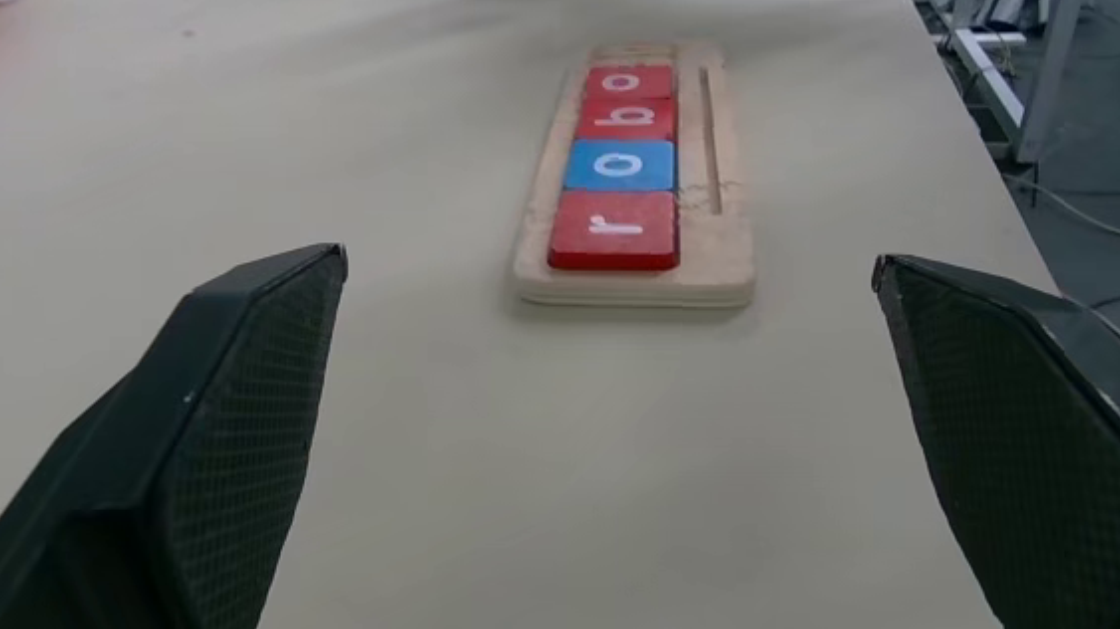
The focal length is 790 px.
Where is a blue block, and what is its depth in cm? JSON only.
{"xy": [601, 164], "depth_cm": 23.1}
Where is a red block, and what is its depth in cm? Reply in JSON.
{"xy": [605, 231], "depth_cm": 20.0}
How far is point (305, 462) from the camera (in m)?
0.089
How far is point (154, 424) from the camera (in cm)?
6.0
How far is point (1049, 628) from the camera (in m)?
0.068
